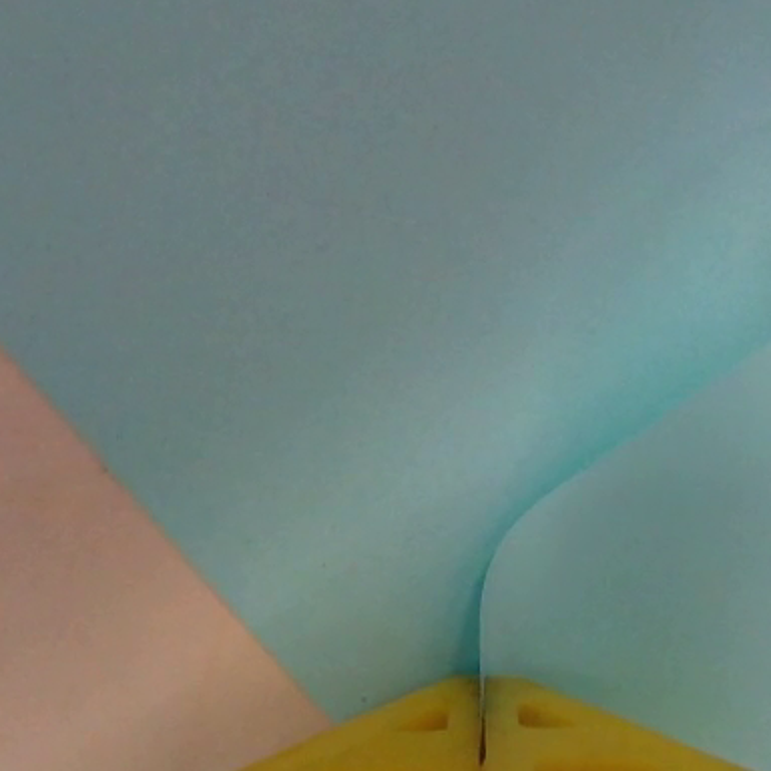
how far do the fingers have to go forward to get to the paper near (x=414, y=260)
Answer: 2.0 cm
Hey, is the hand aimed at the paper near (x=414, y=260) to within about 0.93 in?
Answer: no
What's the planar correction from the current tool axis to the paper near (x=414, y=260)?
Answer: left by 0.8 cm; up by 5.0 cm
